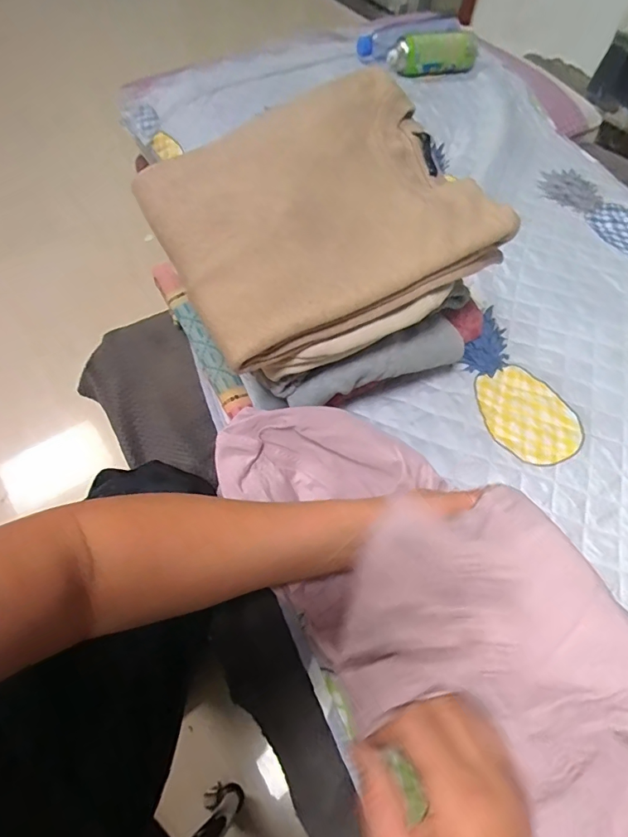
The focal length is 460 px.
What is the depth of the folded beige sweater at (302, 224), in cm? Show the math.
Edges: (219, 350), (513, 209)
True span ~ 32.2 cm
Span in the image = sqrt((513 - 219)**2 + (350 - 209)**2) = 326 px
Depth = focal length * true span / span in the image = 460 * 32.2 / 326 = 45.4 cm
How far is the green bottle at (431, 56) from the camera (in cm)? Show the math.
Edges: (385, 59), (477, 50)
True span ~ 20.2 cm
Span in the image = sqrt((477 - 385)**2 + (59 - 50)**2) = 92 px
Depth = focal length * true span / span in the image = 460 * 20.2 / 92 = 101.0 cm
